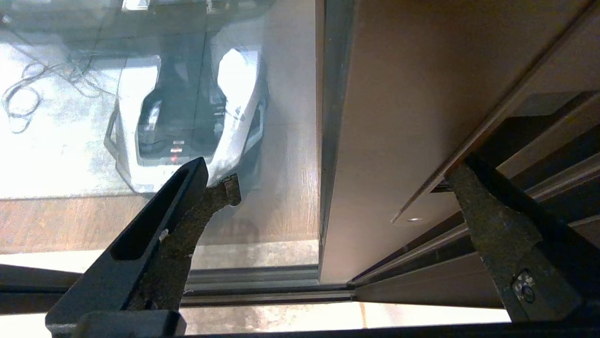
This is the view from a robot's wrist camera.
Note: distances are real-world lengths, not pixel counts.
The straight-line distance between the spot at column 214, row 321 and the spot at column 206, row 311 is 4.4 cm.
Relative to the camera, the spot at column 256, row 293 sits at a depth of 107.8 cm.
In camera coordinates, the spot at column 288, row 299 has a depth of 106.4 cm.
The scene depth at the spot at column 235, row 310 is 106.5 cm.
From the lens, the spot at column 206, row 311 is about 107.2 cm away.
